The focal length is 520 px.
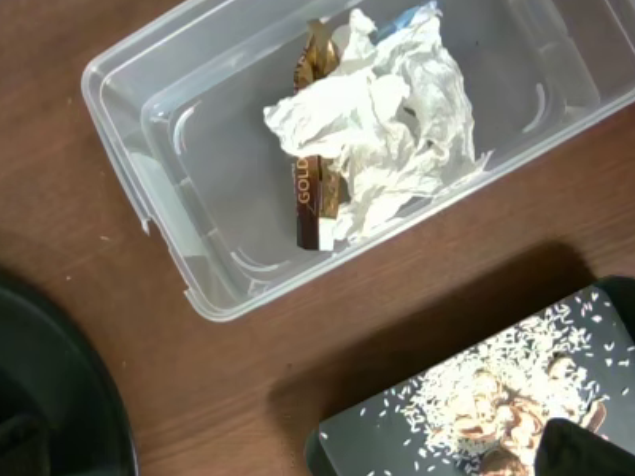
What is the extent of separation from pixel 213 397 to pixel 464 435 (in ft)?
0.651

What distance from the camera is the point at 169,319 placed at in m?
0.412

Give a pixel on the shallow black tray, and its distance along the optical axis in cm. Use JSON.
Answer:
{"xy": [357, 462], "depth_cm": 40.0}

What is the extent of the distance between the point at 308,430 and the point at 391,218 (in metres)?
0.180

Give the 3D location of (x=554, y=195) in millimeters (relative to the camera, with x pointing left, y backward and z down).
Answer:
(-183, -409, -32)

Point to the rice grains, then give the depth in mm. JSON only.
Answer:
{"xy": [484, 373], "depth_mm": 398}

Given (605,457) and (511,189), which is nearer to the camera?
(605,457)

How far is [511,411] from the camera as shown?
396 millimetres

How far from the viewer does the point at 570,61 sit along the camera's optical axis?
40.6 centimetres

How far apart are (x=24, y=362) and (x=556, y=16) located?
50.4cm

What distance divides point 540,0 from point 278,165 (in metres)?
0.237

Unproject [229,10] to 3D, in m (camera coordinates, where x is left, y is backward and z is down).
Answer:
(0.059, -0.343, -0.151)

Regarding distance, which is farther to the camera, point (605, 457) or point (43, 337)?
point (43, 337)

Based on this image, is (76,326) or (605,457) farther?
(76,326)

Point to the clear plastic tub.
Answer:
(238,176)

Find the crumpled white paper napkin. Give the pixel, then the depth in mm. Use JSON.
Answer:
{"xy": [389, 103], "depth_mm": 389}

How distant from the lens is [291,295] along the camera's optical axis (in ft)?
1.347

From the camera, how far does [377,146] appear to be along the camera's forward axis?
38.0cm

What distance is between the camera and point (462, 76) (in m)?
0.413

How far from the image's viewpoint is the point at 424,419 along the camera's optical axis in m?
0.399

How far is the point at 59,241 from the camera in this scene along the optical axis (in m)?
0.418
